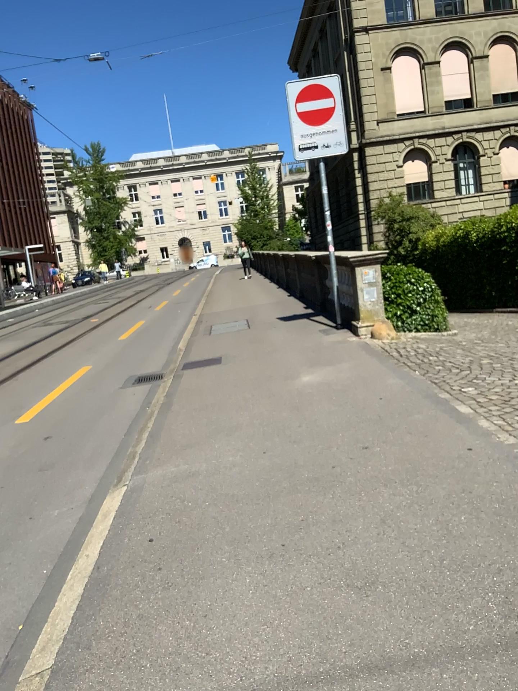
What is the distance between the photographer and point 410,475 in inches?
127

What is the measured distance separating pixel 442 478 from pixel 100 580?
183cm

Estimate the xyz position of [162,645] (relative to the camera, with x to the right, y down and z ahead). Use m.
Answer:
(-0.37, 1.13, 2.17)

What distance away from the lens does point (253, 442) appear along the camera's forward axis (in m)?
4.12

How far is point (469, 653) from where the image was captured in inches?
74.2

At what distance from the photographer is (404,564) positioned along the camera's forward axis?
2.42 metres

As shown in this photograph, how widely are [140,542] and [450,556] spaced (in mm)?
1523

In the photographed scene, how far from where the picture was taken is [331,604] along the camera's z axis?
7.33ft

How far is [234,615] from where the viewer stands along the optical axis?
2.27 metres

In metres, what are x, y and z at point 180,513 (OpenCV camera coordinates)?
(-0.44, 0.95, 3.23)

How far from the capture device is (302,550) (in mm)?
2654

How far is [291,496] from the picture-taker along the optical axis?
3.23 metres

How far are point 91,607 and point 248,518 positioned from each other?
895 mm

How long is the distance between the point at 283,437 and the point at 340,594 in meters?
1.89

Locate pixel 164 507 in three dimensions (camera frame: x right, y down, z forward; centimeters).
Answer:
(-55, 94, 332)

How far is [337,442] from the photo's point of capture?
3.89m
